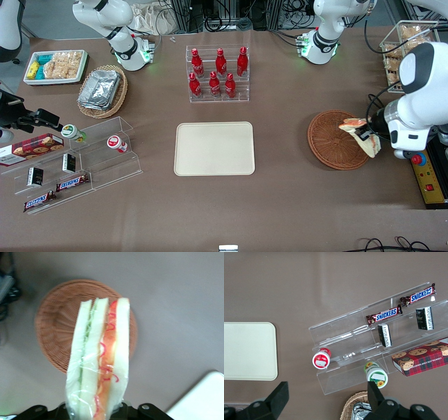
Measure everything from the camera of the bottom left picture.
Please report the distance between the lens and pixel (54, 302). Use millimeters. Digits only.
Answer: 451
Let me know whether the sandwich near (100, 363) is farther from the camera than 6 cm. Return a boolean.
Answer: true
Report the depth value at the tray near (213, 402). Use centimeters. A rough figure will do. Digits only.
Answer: 51
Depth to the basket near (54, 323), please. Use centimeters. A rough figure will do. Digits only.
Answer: 48
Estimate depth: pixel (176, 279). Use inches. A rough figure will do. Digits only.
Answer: 17
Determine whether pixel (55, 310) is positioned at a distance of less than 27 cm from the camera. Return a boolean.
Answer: false
